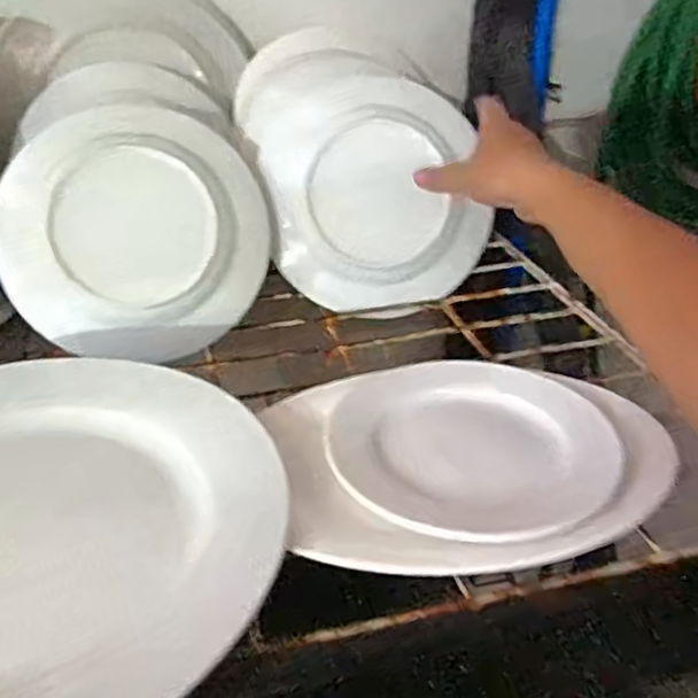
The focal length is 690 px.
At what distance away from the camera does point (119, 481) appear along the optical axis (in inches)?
14.09

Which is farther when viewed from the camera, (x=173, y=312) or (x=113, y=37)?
(x=113, y=37)

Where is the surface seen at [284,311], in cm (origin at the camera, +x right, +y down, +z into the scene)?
(-5.4, -3.1, 57.9)

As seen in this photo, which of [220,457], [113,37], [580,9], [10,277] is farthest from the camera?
[580,9]

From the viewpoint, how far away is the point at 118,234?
1.675 ft

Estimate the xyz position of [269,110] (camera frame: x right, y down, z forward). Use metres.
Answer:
(-0.069, -0.206, 0.601)

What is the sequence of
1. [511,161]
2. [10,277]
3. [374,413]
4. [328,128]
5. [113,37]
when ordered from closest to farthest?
1. [374,413]
2. [511,161]
3. [10,277]
4. [328,128]
5. [113,37]

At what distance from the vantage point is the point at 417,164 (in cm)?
57.5

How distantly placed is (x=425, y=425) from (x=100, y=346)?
253 mm

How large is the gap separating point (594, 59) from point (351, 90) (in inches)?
15.71

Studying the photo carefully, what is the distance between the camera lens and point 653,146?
0.818m

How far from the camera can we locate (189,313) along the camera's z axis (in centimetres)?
52.4

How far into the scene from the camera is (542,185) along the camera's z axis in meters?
0.432

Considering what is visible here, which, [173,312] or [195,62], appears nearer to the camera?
[173,312]

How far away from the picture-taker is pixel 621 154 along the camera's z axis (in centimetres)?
85.9

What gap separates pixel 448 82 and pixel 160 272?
0.451m

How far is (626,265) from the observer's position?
1.220ft

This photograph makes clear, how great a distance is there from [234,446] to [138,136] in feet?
0.913

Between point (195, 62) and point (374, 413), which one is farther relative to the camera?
point (195, 62)

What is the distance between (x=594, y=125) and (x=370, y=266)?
43.2cm

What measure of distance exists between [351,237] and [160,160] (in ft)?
0.533

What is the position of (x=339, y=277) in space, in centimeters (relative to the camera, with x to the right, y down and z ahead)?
(-0.8, -6.0, 58.1)

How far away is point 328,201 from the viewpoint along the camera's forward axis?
0.570 meters
